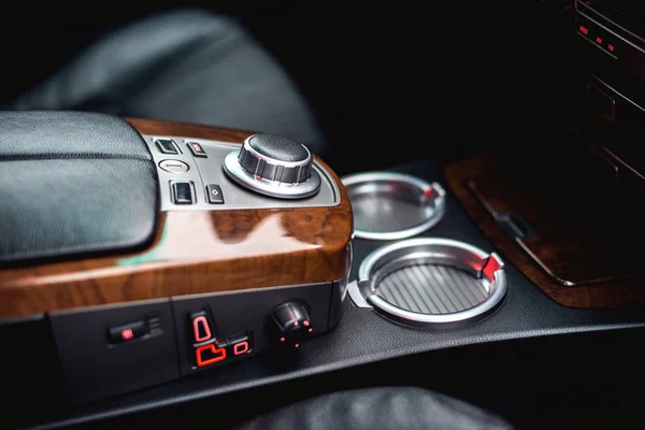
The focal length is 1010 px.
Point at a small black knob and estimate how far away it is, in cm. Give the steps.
Position in the image: (290, 324)
Opposite edges: (284, 344), (299, 301)
Apparent span = √((299 − 284)² + (344 − 301)²) = 46 px
Actual span ≈ 2.6 cm
Depth = focal length × actual span / apparent span = 1010 × 2.6 / 46 = 57.1 cm
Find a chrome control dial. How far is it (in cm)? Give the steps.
Position in the image: (274, 167)
Opposite edges: (227, 156), (320, 180)
Apparent span = √((320 − 227)² + (180 − 156)²) = 96 px
Actual span ≈ 5.9 cm
Depth = focal length × actual span / apparent span = 1010 × 5.9 / 96 = 62.1 cm
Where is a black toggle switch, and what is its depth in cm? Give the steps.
Position in the image: (127, 332)
Opposite edges: (108, 337), (146, 327)
Apparent span = √((146 − 108)² + (337 − 327)²) = 39 px
Actual span ≈ 2.2 cm
Depth = focal length × actual span / apparent span = 1010 × 2.2 / 39 = 57.0 cm
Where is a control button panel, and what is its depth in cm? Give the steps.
Position in the image: (214, 173)
Opposite edges: (156, 162), (337, 203)
Apparent span = √((337 − 156)² + (203 − 162)²) = 186 px
Actual span ≈ 11.4 cm
Depth = focal length × actual span / apparent span = 1010 × 11.4 / 186 = 61.9 cm
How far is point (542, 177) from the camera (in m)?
0.81
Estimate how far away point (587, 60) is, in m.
0.67
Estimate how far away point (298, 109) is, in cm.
84.5
